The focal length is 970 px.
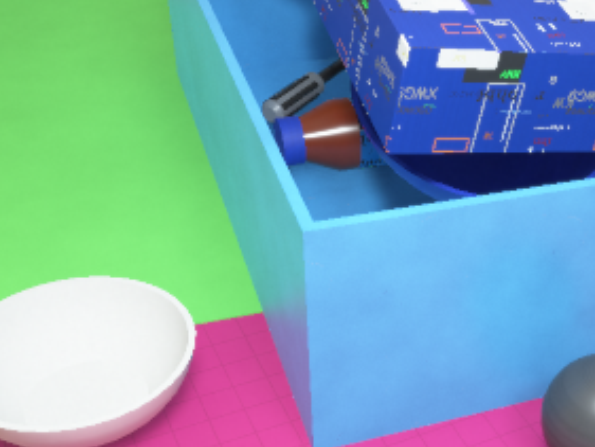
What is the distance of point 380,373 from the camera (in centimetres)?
41.9

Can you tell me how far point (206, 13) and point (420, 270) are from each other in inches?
8.69

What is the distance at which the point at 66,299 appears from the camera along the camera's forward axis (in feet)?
1.615

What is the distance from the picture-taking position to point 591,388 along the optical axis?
0.384m

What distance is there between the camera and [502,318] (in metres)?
0.419

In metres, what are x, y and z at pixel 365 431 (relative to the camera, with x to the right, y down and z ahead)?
(0.030, 0.094, 0.436)

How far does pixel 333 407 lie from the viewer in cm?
42.3

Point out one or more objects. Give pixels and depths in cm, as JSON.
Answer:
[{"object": "screwdriver", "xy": [299, 92], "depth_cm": 63.7}, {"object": "box", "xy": [528, 32], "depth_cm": 45.3}, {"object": "bowl", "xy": [70, 363], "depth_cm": 48.9}]

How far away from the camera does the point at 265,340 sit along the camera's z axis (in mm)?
503

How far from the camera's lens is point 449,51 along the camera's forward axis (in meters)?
0.429

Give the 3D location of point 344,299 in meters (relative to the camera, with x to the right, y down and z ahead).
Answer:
(0.019, 0.031, 0.391)

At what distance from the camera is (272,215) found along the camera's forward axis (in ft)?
1.424
